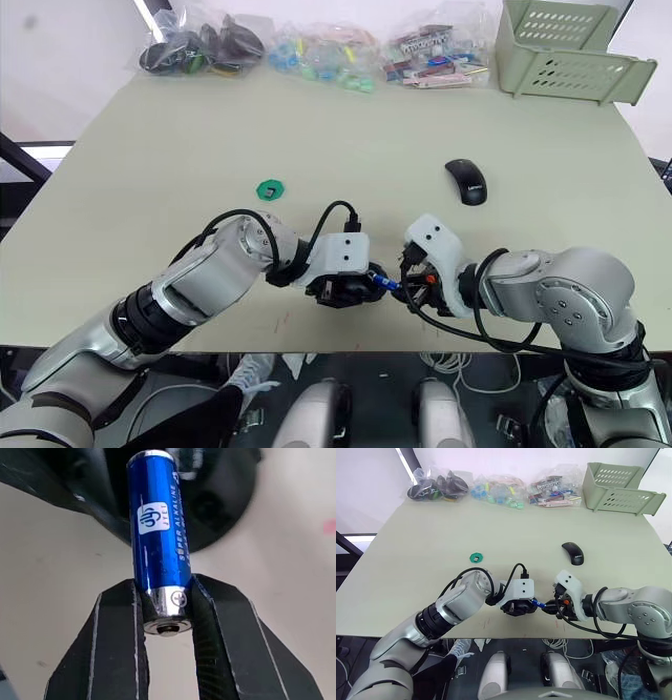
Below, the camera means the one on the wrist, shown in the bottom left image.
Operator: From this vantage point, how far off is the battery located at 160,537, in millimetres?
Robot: 99
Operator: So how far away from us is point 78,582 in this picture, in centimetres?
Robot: 14.8
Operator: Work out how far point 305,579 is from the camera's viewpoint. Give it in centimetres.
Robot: 13.1
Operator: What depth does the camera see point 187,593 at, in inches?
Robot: 3.8
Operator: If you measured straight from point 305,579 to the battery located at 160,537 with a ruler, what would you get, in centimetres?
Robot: 5.5
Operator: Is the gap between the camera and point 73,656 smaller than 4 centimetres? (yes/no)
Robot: no
